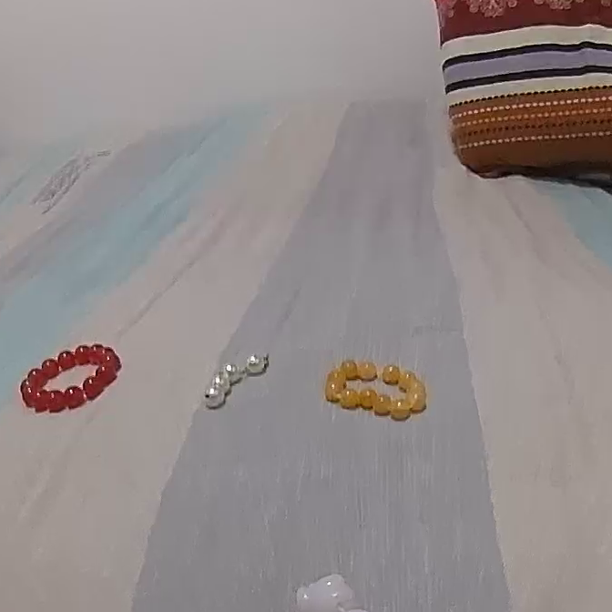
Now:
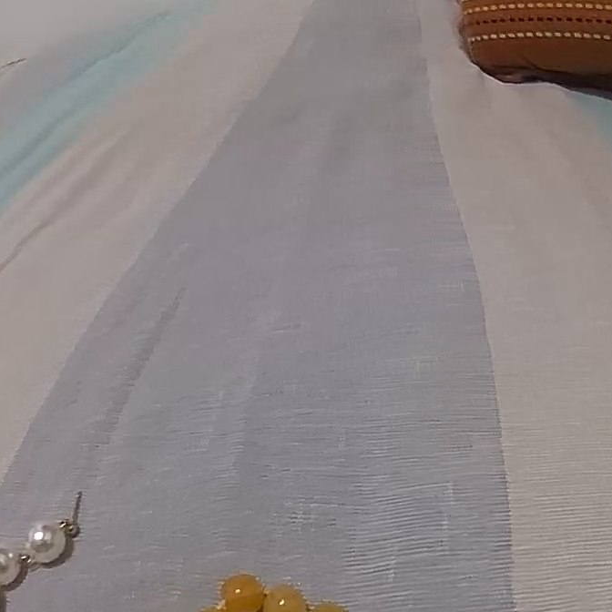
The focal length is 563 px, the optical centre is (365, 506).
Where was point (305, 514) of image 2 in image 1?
[376, 354]
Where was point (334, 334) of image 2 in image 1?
[384, 303]
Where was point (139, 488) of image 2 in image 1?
[299, 349]
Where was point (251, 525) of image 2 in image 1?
[353, 357]
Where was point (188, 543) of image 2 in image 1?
[326, 363]
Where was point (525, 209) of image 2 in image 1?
[486, 252]
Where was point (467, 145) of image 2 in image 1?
[455, 221]
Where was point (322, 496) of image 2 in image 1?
[383, 349]
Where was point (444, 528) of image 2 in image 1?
[436, 357]
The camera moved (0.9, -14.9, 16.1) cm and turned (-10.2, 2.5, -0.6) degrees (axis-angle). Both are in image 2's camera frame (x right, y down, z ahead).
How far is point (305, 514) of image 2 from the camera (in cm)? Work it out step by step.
Match in image 1: (376, 354)
Lens distortion: small
Corrected for the turn = (376, 354) rotated by (10.2, -2.5, 0.6) degrees = (354, 240)
Disparity in y = 240 - 514 = -274 px
Pixels from centre = 240 - 506 = -266 px
Depth = (focal length · move down - pixels from centre · move ahead) / disparity = (563 · (-14.9) - (-266) · 16.1) / (-274) = (-8388.7 - (-4282.6)) / (-274) = -4106.1 / (-274) = 15.0 cm
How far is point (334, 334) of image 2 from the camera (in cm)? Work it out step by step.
Match in image 1: (384, 303)
Lens distortion: too large to triangulate
Depth ≈ 18.4 cm
